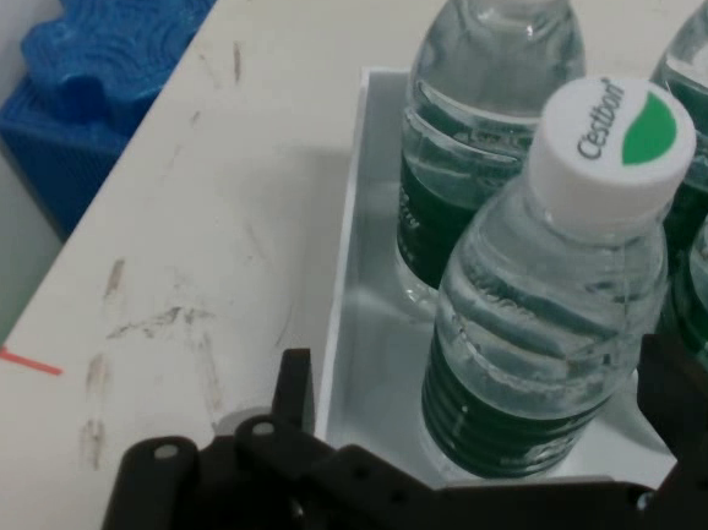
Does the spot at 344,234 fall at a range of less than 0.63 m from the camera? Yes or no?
yes
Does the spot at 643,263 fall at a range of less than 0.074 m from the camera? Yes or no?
no
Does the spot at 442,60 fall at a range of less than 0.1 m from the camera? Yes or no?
no
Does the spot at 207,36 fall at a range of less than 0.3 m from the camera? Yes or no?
no
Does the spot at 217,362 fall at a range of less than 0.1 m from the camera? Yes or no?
no
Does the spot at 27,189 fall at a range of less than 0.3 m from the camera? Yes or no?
no
